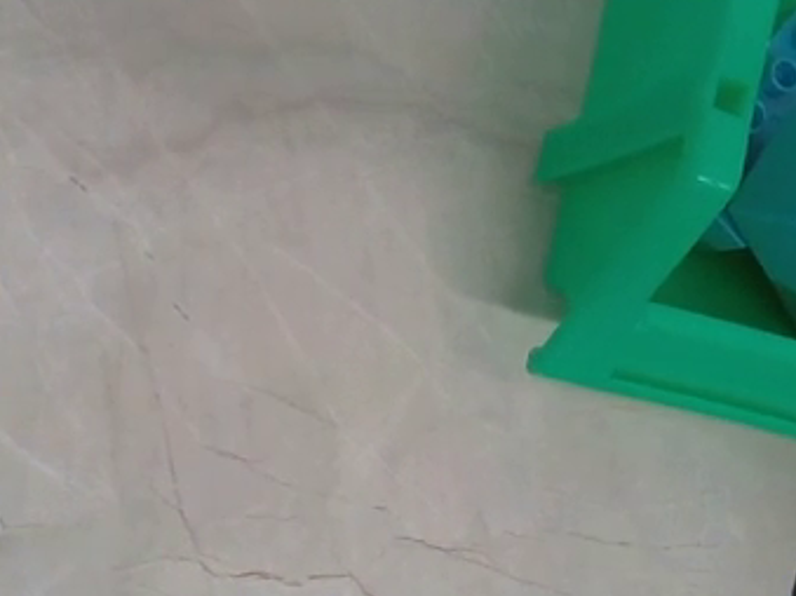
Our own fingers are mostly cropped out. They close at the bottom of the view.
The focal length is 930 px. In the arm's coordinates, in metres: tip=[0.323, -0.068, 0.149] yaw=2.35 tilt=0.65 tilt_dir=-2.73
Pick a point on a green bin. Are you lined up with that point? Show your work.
Green bin: at (668, 87)
Spot straight below the gripper: (196, 459)
Gap right in the picture ≈ 0.087 m
Gap up in the picture ≈ 0.076 m
Picture right, in the arm's axes = (cos(yaw), sin(yaw)) = (cos(2.35), sin(2.35)) = (-0.703, 0.711)
Picture up, in the arm's axes = (-sin(yaw), cos(yaw)) = (-0.711, -0.703)
Move = gap right · picture right + gap up · picture up = 0.087 · (-0.703, 0.711) + 0.076 · (-0.711, -0.703) = (-0.115, 0.008) m
New position = tip + move = (0.323, -0.068) + (-0.115, 0.008) = (0.208, -0.060) m
Distance to move = √((-0.115)² + 0.008²) = 0.115 m
Lined up (within 0.02 m)? 0.115 ≥ 0.02, so no
